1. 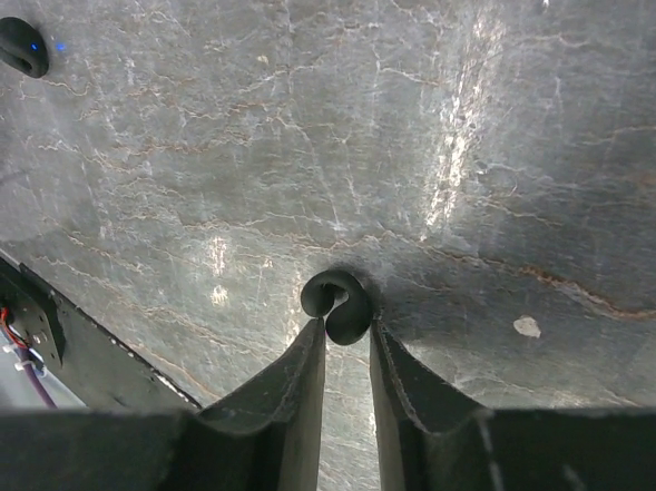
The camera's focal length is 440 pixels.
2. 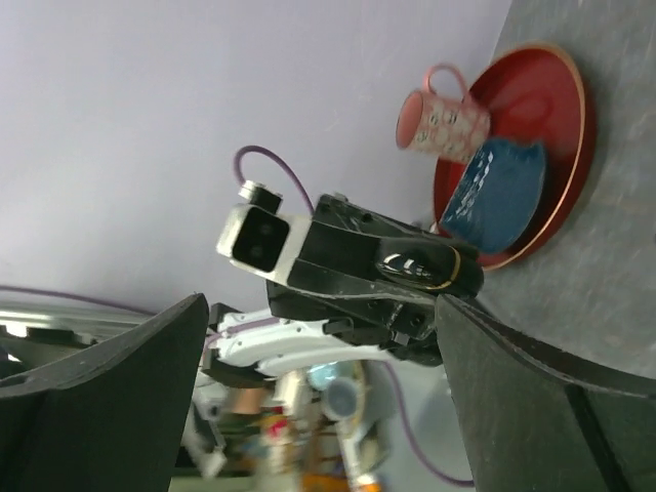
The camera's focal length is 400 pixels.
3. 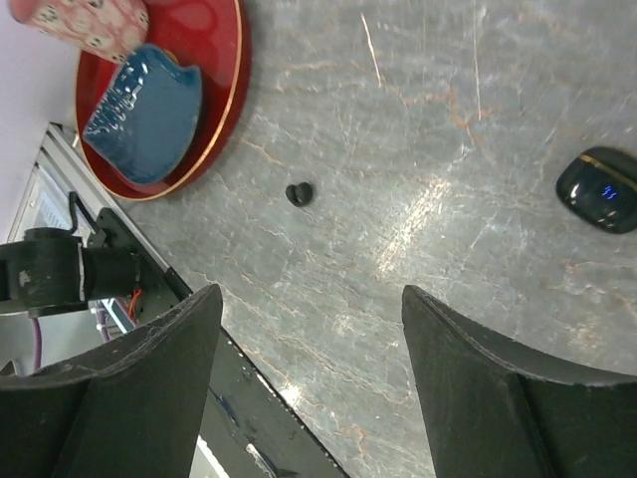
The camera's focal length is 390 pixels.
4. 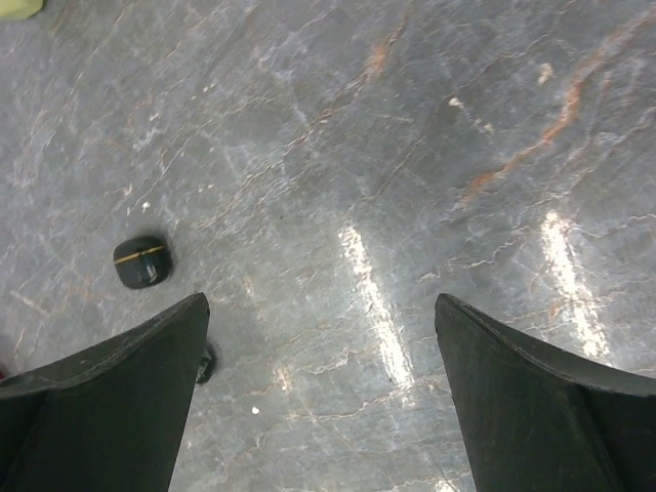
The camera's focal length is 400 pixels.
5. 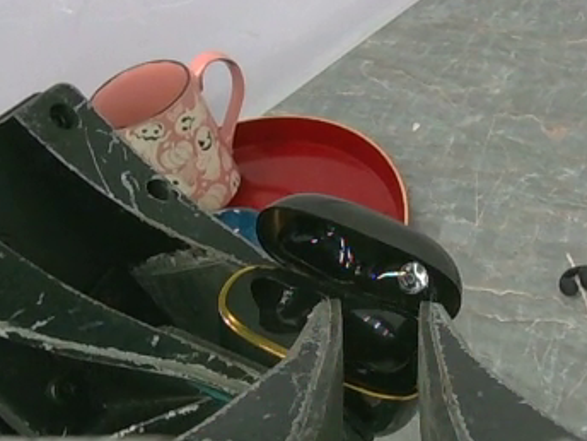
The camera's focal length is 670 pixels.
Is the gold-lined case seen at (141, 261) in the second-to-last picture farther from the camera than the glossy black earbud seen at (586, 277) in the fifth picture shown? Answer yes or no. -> no
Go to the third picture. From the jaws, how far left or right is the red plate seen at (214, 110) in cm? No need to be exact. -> 11 cm to the left
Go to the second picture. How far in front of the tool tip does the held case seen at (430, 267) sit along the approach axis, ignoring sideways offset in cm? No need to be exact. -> ~3 cm
